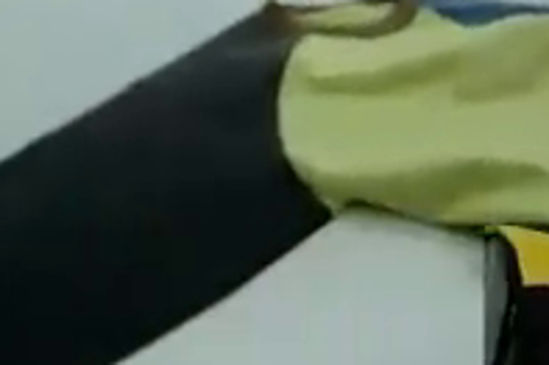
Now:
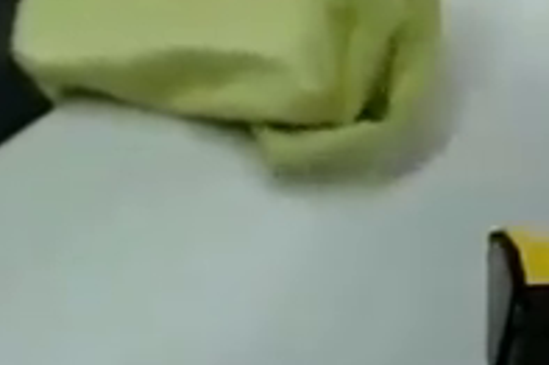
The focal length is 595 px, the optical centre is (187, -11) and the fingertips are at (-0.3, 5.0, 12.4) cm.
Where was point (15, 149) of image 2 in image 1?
[295, 261]
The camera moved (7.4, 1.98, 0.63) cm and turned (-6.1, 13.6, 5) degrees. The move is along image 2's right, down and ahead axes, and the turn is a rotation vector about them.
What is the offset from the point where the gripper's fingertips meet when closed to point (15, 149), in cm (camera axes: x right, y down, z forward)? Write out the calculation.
Match in image 1: (295, 261)
Lens distortion: too large to triangulate
Depth ≈ 24.5 cm
Right of the camera ≈ -7.5 cm
Down from the camera ≈ 7.0 cm
Offset = (right, down, depth) − fingertips = (-7.5, 7.0, 24.5) − (-0.3, 5.0, 12.4) = (-7.2, 2.0, 12.1) cm
Would the fingertips close on that exact spot? no
